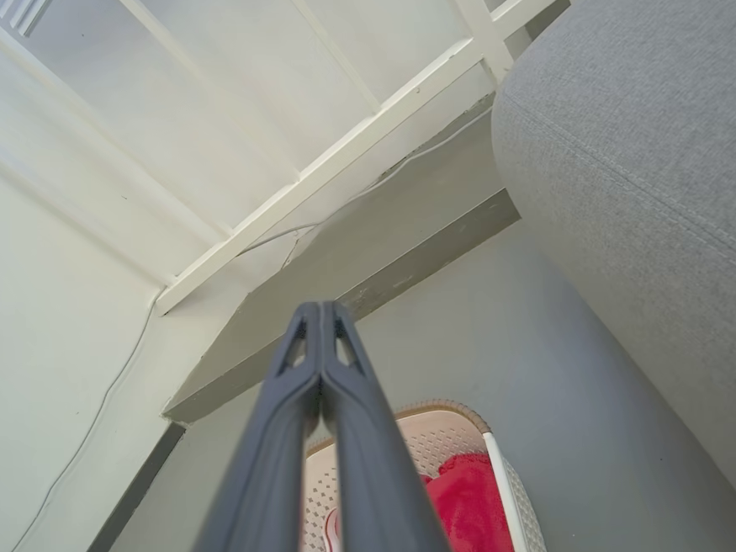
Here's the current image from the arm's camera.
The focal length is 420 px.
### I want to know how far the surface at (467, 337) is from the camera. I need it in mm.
657 mm

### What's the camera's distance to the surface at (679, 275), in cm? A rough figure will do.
23 cm

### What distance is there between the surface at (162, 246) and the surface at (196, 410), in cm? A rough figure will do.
41 cm

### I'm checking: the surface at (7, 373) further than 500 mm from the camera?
yes

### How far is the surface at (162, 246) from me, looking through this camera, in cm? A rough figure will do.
92 cm

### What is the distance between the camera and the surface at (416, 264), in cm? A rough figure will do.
78 cm

